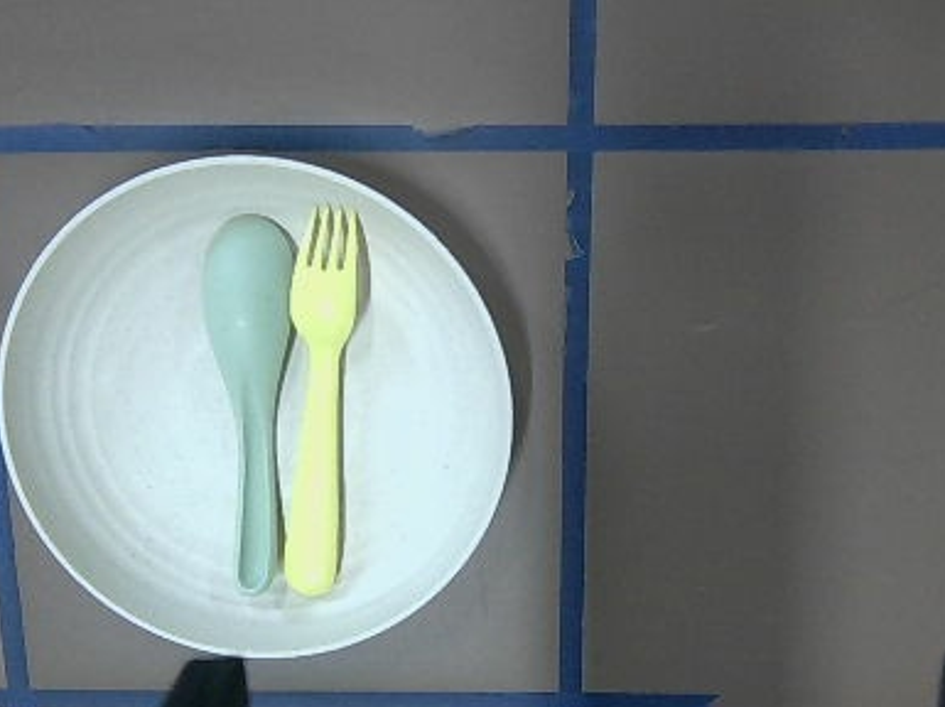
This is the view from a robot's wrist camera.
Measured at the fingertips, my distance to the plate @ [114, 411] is 35.2 cm.
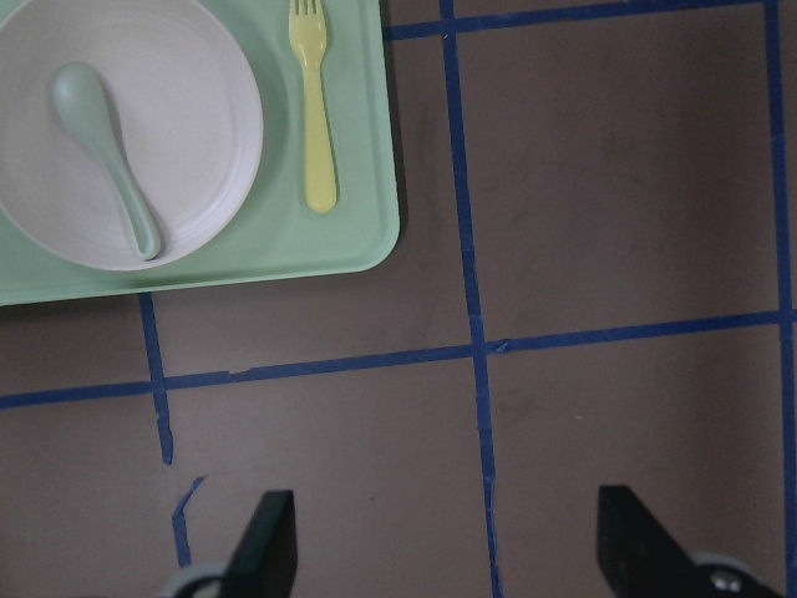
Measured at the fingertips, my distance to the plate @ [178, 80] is 37.7 cm.
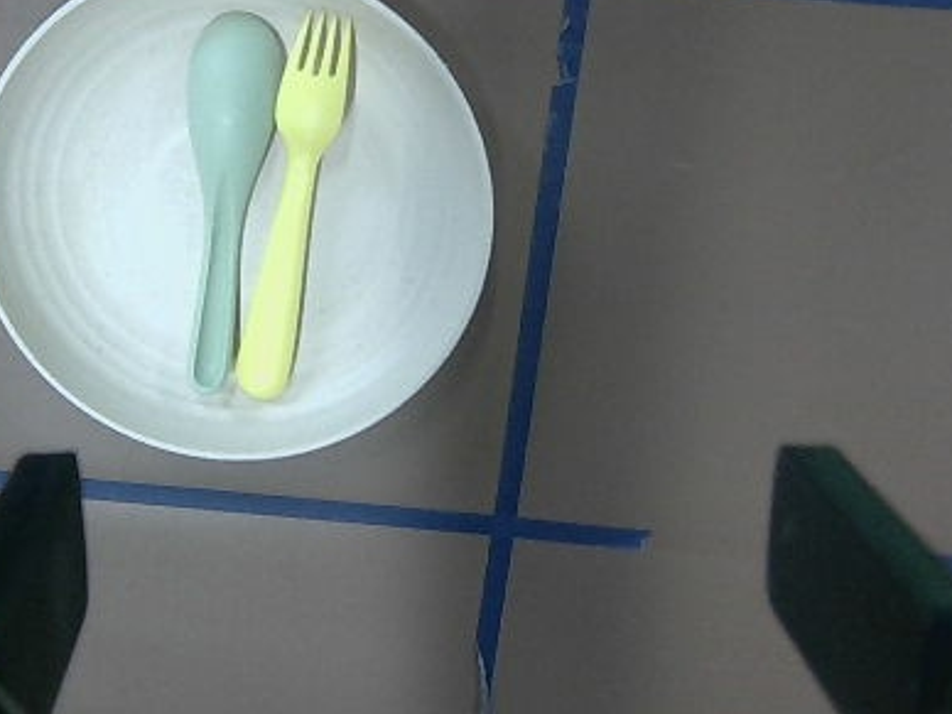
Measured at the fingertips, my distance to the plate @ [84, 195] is 32.1 cm.
